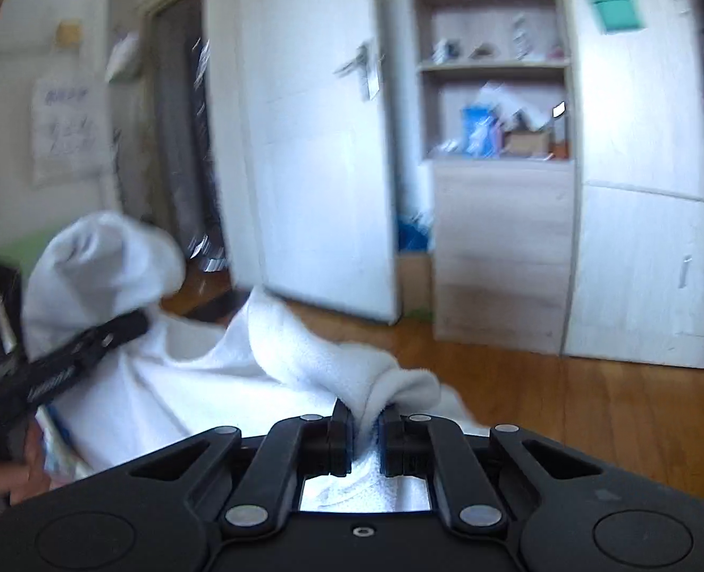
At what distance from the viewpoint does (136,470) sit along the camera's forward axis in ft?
0.216

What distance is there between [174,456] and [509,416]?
963 mm

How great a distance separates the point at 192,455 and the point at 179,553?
0.116ft

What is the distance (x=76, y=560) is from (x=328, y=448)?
6.4 centimetres

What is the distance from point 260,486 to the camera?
0.209ft

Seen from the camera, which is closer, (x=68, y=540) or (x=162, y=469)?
(x=68, y=540)

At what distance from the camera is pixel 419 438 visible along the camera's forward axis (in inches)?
3.68

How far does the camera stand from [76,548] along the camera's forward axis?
3.9 cm

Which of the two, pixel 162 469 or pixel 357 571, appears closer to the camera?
pixel 357 571

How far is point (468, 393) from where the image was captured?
39.38 inches

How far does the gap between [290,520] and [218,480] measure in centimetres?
2.3

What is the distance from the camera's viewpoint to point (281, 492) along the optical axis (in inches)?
2.44

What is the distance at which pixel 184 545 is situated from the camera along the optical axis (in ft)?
0.149

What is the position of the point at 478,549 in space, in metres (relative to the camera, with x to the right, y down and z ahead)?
(0.019, 0.038, 0.047)

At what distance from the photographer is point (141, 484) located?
0.060m

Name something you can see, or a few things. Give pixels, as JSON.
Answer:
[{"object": "pale wardrobe", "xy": [677, 209]}, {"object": "white door", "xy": [310, 156]}, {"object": "floor", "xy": [581, 411]}]

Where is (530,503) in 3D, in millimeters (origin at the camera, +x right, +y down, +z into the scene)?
(33, 39, 60)
